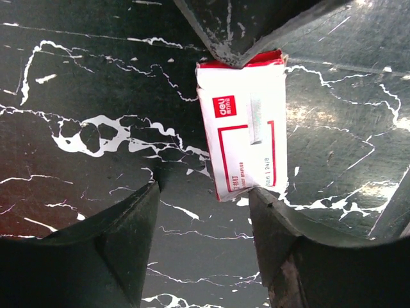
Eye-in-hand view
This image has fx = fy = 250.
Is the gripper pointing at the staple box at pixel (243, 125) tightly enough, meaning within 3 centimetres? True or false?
false

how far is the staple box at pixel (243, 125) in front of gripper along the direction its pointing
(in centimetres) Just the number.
0.7

